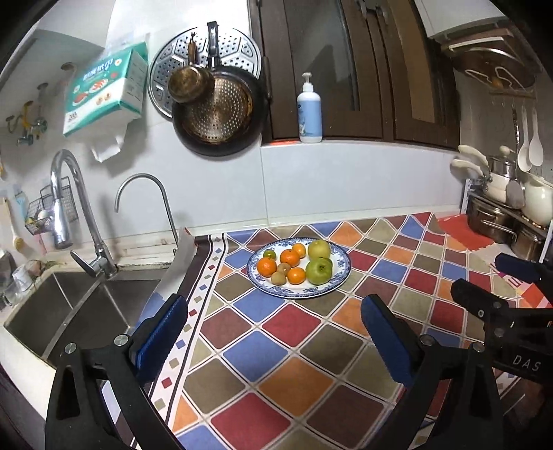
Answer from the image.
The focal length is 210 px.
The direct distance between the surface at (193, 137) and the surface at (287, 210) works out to 297 millimeters.
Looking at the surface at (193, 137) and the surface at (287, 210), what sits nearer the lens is the surface at (193, 137).
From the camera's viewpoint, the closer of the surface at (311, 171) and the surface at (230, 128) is the surface at (230, 128).
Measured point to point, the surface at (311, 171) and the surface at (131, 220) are 534 millimeters apart.
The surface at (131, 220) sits 533 millimeters from the camera.
